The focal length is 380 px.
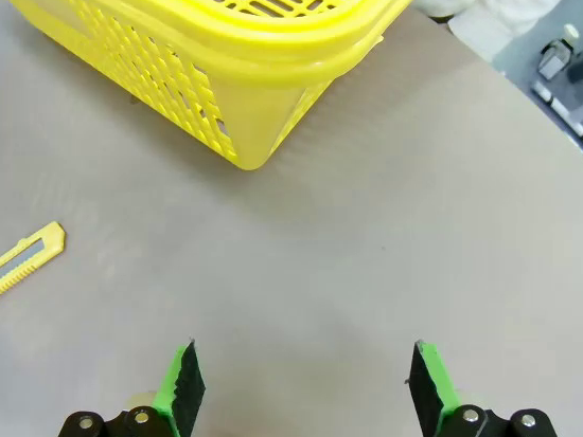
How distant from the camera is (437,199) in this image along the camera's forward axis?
0.277 metres

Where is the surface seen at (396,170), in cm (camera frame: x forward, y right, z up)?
(27.8, 7.9, 3.6)

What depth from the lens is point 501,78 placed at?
1.039ft

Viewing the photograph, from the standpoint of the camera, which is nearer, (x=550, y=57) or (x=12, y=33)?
(x=12, y=33)

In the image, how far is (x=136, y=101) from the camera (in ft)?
0.885

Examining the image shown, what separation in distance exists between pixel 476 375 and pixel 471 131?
0.198 meters

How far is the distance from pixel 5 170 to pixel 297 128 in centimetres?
23.6

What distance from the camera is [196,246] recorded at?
0.821ft

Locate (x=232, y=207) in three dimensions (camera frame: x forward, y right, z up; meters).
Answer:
(0.258, -0.040, 0.007)

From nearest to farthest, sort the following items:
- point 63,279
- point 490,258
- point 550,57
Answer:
point 63,279 < point 490,258 < point 550,57

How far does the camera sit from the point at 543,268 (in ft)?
0.905

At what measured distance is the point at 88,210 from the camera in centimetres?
24.7

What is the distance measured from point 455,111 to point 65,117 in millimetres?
320

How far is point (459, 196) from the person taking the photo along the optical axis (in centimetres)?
28.0

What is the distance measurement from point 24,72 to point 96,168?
13.6 cm

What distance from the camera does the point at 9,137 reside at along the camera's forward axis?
252mm

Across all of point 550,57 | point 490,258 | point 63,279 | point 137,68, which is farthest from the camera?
point 550,57

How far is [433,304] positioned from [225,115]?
19.4 centimetres

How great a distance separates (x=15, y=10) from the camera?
0.282 m

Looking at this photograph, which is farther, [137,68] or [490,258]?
[490,258]

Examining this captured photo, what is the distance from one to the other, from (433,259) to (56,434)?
0.988 ft

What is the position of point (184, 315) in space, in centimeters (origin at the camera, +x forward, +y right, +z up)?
(23.8, -7.0, -6.3)
